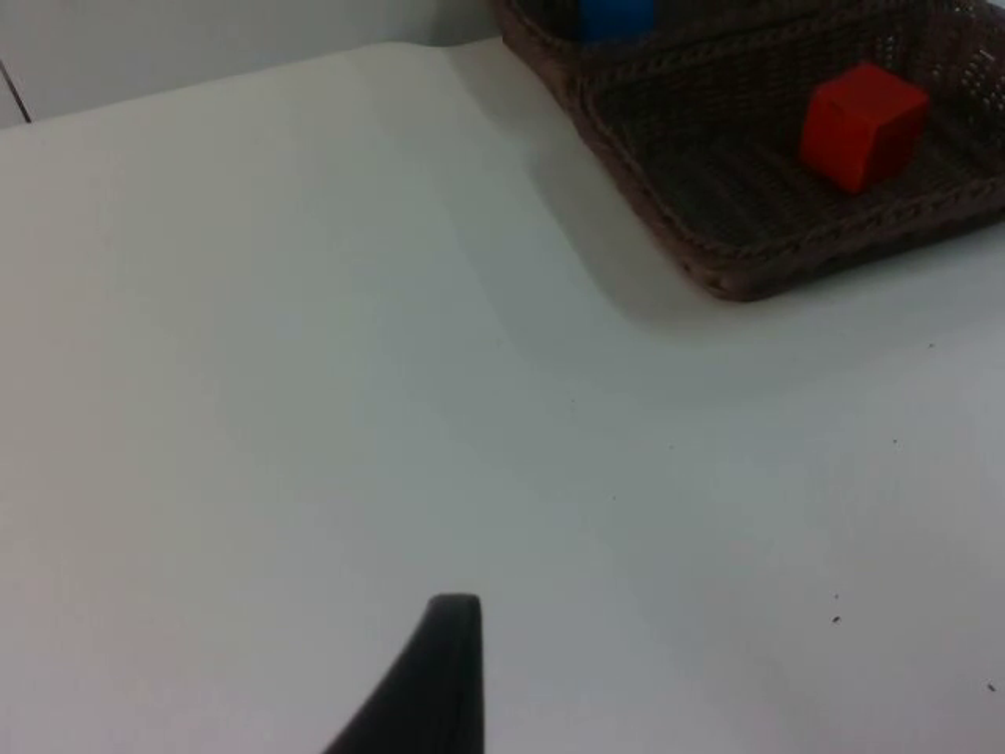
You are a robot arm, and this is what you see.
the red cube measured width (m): 0.070
